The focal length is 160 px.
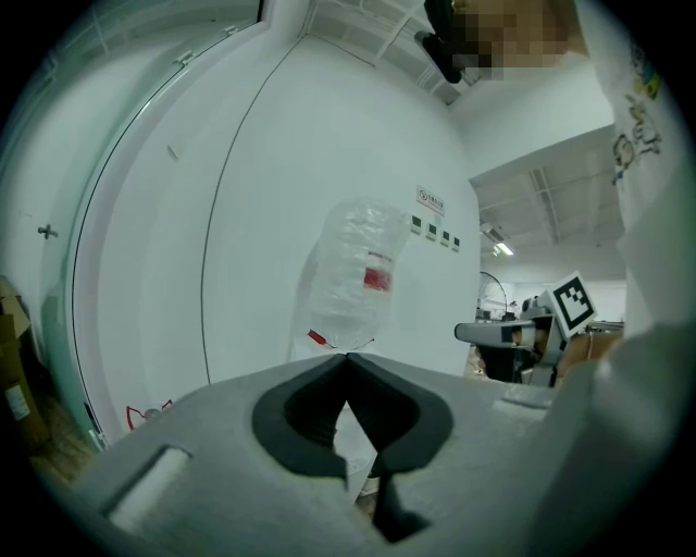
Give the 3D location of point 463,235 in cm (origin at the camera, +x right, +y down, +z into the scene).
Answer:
(86.7, -29.4, 106.0)

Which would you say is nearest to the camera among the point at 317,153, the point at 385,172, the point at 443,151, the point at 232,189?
the point at 232,189

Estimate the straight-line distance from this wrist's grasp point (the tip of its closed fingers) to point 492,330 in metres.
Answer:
0.18

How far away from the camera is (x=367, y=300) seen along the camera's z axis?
1.423 ft

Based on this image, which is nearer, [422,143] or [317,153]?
[317,153]

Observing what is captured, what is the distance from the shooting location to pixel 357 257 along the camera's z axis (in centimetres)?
42.7

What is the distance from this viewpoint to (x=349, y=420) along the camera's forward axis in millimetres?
398

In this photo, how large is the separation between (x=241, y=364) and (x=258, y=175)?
730mm

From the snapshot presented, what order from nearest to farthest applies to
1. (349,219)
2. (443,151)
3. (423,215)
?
(349,219), (423,215), (443,151)

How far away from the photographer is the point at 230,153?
0.49 m

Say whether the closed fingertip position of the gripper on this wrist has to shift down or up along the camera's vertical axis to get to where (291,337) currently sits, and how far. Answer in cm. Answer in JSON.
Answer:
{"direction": "down", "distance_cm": 18.6}

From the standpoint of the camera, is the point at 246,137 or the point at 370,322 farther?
the point at 246,137

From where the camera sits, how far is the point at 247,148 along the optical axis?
1.704ft

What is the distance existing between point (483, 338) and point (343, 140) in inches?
37.02

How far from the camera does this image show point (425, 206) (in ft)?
2.93

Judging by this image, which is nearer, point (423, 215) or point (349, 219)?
point (349, 219)

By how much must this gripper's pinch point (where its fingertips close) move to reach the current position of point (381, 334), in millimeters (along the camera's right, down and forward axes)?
(153, 231, 638)

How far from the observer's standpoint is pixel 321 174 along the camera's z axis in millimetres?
646

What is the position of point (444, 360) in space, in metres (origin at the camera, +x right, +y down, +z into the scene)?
(0.659, 0.585, 0.951)

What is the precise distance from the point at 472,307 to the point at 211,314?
1590 mm

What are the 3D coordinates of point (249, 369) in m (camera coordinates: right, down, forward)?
(-0.368, 0.356, 0.516)

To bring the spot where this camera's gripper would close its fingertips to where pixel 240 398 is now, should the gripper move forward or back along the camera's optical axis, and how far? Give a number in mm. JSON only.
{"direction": "back", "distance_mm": 59}

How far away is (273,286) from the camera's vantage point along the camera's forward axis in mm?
567

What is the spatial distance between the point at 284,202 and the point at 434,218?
856 mm

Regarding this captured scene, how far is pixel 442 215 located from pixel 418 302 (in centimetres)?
59.9

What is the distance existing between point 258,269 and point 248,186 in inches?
12.80

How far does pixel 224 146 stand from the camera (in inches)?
18.85
